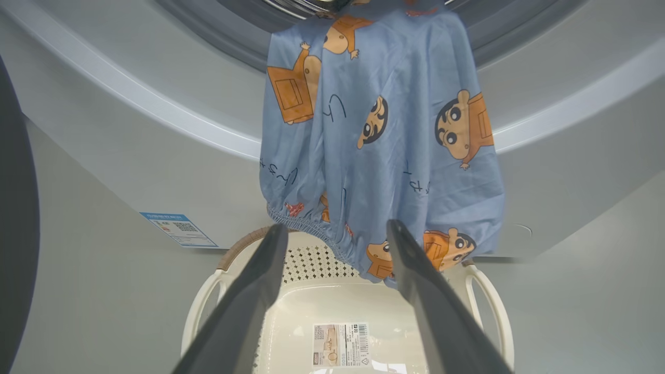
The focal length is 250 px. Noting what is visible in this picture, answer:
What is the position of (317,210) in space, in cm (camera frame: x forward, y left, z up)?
(21.7, 1.3, -1.1)

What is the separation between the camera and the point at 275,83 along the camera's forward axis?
0.582 feet

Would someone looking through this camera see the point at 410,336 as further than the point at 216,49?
Yes

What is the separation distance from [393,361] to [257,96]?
1.016 ft

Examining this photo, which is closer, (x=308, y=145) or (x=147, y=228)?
(x=308, y=145)

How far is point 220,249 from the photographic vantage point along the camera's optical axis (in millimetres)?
392

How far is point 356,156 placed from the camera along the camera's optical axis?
0.615ft

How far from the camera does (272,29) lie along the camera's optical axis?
179mm

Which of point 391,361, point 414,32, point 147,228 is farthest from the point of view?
point 147,228

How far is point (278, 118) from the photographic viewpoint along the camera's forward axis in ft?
0.610

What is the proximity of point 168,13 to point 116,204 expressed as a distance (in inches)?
17.35

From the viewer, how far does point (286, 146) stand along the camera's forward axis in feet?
0.637

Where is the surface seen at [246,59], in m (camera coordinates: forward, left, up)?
(0.191, 0.065, 0.104)

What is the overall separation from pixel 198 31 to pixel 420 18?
0.498 ft

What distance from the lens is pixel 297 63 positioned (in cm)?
17.1

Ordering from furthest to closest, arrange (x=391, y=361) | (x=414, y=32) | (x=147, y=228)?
1. (x=147, y=228)
2. (x=391, y=361)
3. (x=414, y=32)

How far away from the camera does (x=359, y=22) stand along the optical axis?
0.163 meters

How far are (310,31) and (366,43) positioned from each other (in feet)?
0.128

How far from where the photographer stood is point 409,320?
1.006 ft

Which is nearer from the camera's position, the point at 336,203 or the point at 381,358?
the point at 336,203

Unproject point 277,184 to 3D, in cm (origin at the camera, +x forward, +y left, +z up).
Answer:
(20.6, 4.4, 1.0)

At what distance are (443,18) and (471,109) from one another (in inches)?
2.38

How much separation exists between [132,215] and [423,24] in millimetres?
537
